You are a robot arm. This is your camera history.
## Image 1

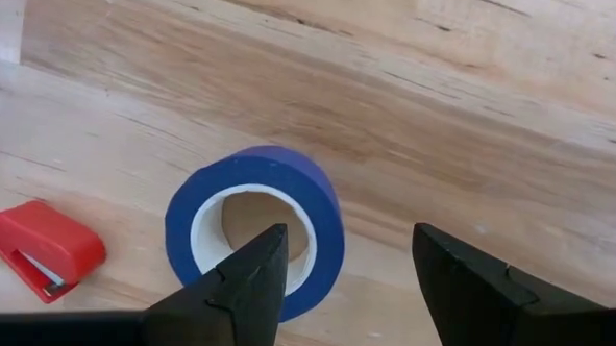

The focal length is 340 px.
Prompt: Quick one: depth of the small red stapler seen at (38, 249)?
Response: 13.5 cm.

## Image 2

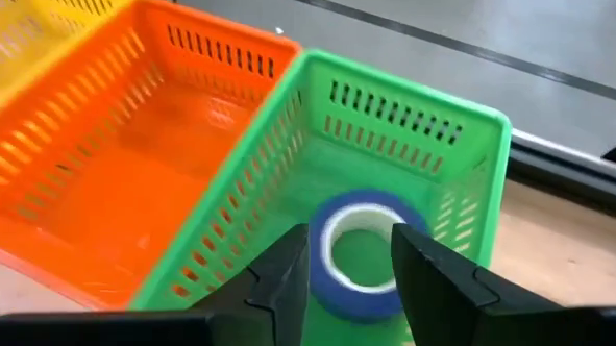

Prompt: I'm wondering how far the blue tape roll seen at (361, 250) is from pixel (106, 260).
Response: 13.6 cm.

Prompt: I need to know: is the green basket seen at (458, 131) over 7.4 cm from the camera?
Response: Yes.

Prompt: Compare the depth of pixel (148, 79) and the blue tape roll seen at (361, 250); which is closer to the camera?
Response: The blue tape roll seen at (361, 250).

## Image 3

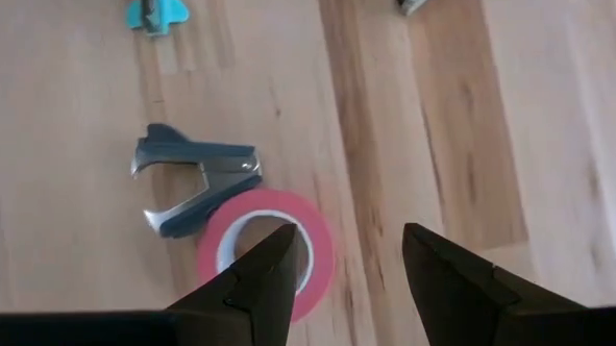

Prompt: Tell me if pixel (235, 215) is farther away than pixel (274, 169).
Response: No.

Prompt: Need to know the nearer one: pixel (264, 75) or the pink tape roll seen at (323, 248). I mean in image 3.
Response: The pink tape roll seen at (323, 248).

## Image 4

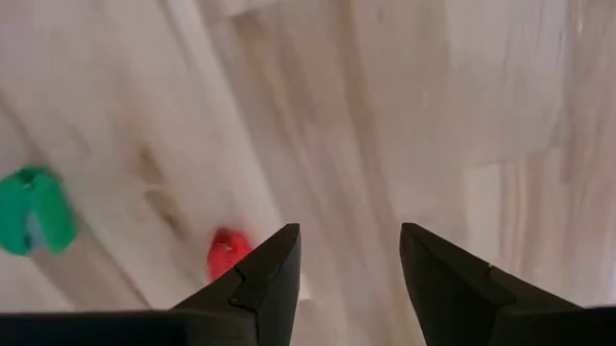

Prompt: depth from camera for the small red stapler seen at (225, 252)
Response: 16.1 cm.

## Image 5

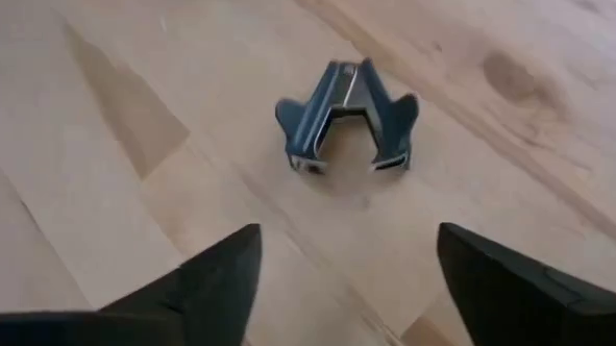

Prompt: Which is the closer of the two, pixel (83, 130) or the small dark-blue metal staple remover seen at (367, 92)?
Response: The small dark-blue metal staple remover seen at (367, 92).

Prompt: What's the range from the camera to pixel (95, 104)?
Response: 18.3 cm.

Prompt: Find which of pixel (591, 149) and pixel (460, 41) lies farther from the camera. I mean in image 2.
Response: Pixel (460, 41).

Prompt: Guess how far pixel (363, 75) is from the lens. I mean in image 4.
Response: 13.5 cm.

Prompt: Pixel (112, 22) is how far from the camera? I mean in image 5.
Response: 19.6 cm.

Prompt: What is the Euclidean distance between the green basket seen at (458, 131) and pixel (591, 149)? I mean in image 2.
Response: 136.9 cm.

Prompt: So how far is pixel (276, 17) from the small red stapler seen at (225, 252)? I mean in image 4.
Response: 10.5 cm.

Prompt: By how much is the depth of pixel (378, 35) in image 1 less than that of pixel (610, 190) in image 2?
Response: 5.8 cm.

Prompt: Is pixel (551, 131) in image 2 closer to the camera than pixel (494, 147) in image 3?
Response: No.

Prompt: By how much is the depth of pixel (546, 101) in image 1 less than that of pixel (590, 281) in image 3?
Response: 4.4 cm.

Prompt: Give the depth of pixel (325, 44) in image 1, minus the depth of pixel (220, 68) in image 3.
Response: -5.3 cm.

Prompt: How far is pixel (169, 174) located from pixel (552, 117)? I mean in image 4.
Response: 17.1 cm.

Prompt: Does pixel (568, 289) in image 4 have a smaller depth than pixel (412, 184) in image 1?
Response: No.

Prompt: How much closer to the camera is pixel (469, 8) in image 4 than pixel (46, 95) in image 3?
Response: 5.7 cm.

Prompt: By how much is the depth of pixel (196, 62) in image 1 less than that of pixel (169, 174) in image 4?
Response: 2.3 cm.

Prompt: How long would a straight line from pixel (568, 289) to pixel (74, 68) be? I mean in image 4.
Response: 26.6 cm.

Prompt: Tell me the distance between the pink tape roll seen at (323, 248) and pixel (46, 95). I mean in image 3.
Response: 16.4 cm.

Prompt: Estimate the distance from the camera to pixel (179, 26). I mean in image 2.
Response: 20.7 cm.

